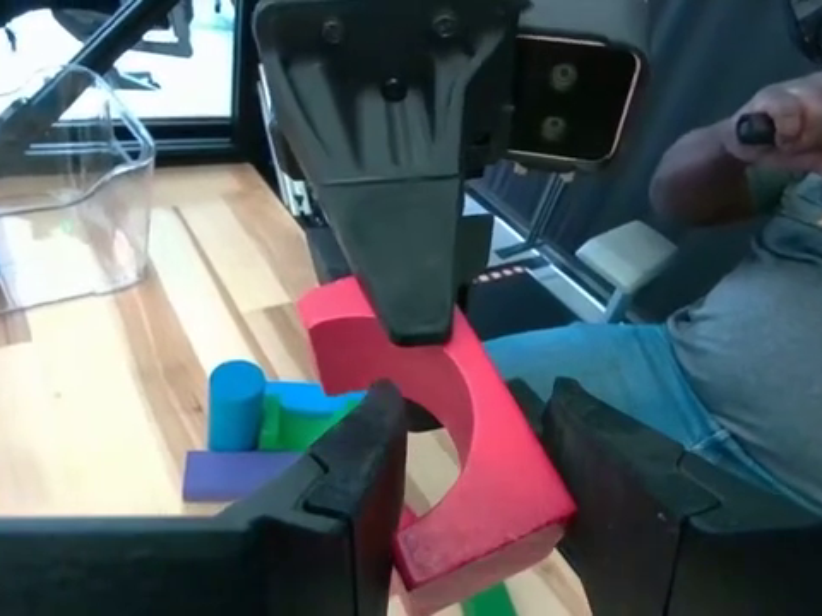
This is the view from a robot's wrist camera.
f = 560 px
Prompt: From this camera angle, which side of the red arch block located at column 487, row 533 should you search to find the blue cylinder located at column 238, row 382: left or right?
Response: left

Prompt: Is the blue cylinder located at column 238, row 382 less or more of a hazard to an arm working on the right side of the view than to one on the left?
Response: less

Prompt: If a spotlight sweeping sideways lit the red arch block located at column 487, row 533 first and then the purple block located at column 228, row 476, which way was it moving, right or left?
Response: left

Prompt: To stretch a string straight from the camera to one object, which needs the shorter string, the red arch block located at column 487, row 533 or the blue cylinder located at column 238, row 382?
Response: the red arch block

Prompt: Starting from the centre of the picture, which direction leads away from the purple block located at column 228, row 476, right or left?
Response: right

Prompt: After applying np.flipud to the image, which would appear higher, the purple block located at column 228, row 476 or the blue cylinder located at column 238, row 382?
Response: the purple block

